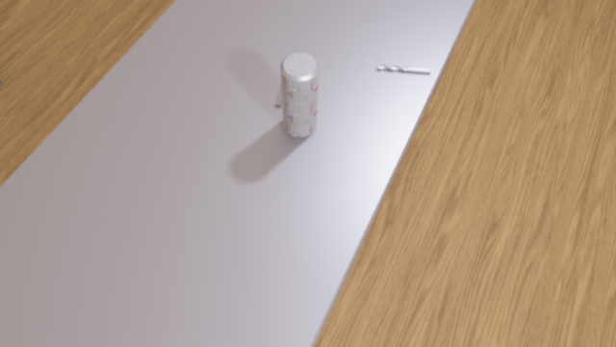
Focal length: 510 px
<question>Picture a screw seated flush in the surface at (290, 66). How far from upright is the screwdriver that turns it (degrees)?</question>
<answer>0</answer>
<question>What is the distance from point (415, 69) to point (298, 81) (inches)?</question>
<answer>10.6</answer>
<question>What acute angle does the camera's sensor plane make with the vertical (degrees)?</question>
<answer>58</answer>
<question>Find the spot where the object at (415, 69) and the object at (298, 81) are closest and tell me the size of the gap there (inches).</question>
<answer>5.9</answer>
